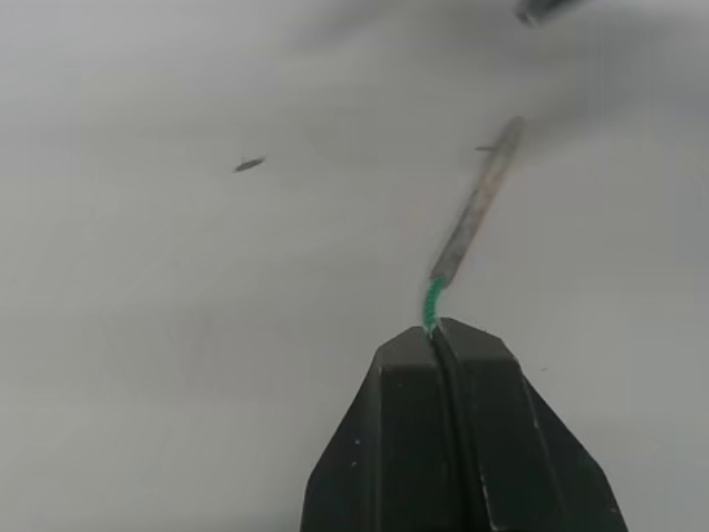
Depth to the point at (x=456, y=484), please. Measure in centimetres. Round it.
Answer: 6
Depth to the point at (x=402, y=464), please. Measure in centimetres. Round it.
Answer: 6
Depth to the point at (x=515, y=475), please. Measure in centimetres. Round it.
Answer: 6
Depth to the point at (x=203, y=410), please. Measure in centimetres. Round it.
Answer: 12
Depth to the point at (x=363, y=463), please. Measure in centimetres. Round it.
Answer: 6
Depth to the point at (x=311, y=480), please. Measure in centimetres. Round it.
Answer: 6
